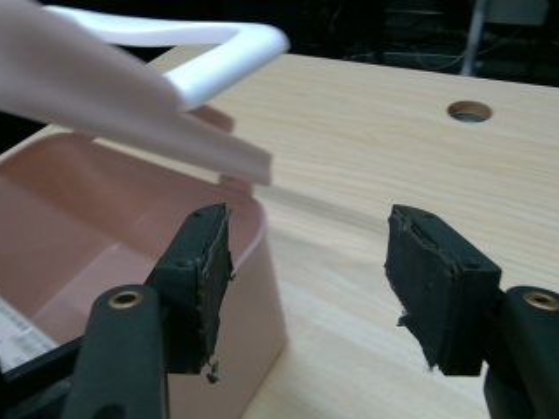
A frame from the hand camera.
Which is farther from the spot the photo was taken from, the spot at pixel [351, 124] or the spot at pixel [105, 208]? Answer: the spot at pixel [351, 124]
Is the spot at pixel [364, 247] set back farther from the camera than the spot at pixel [456, 44]? Answer: no
Along the viewing direction, how far away is the spot at pixel [296, 178] in cm? Answer: 40.7 cm
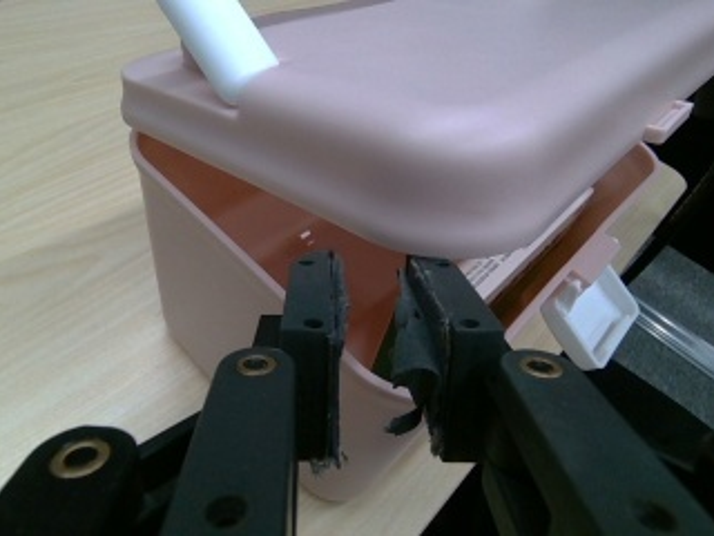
Which is farther from the spot the photo was taken from, the spot at pixel [72, 324] or the spot at pixel [208, 269]? Answer: the spot at pixel [72, 324]
Is the spot at pixel [139, 103] set back farther from the camera than the spot at pixel [23, 324]? Answer: no
Along the viewing direction, how far away is the spot at pixel [103, 387] in cm? Answer: 24.1 cm
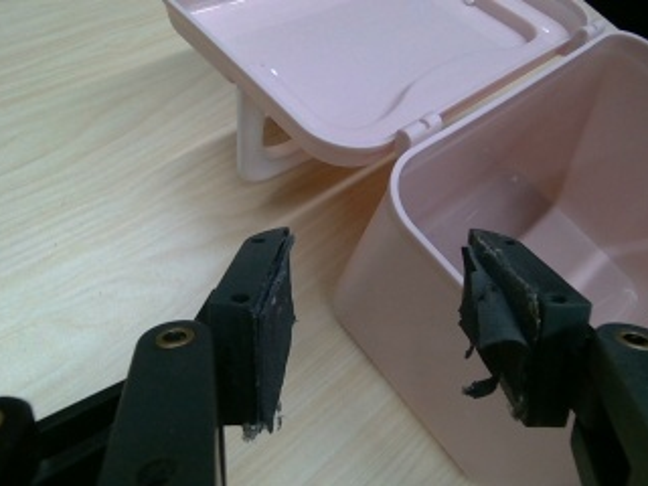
Which is farther from the spot the photo was taken from, the spot at pixel [531, 440] or the spot at pixel [391, 414]? Answer: the spot at pixel [391, 414]
Is the spot at pixel [493, 335] set back farther from the camera than the spot at pixel [551, 452]? Answer: no
Along the viewing direction, how far away is the spot at pixel [371, 456] in cm? Answer: 23.7 cm
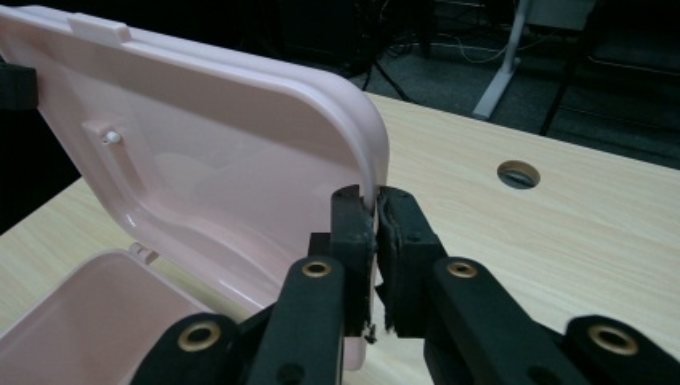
Which is farther from the spot the photo was taken from, the spot at pixel [132, 69] or the spot at pixel [403, 105]? Answer: the spot at pixel [403, 105]
Is the spot at pixel [441, 275] set back farther from the camera than the spot at pixel [469, 225]? Answer: no
Along the viewing direction, how far away is the spot at pixel [457, 247] in cm? Answer: 37.4 cm
